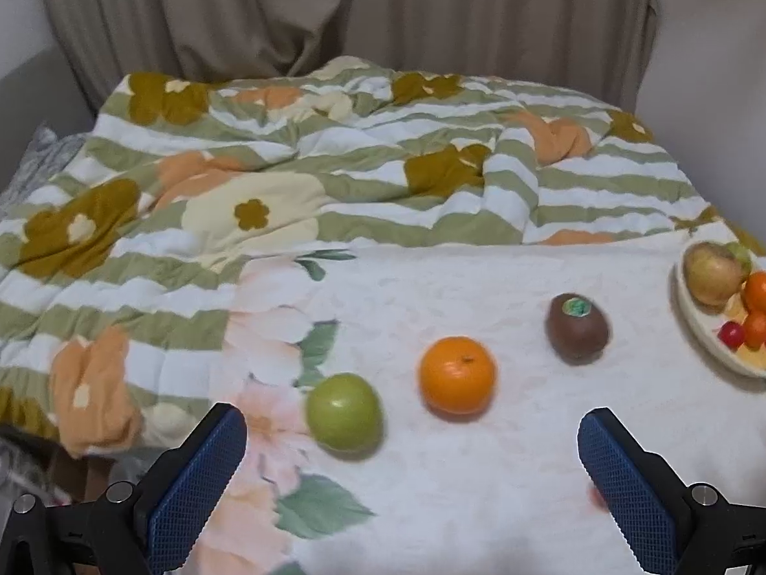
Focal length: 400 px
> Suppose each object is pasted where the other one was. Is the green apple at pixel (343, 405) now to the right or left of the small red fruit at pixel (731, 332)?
right
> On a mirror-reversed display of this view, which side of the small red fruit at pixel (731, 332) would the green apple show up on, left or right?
right
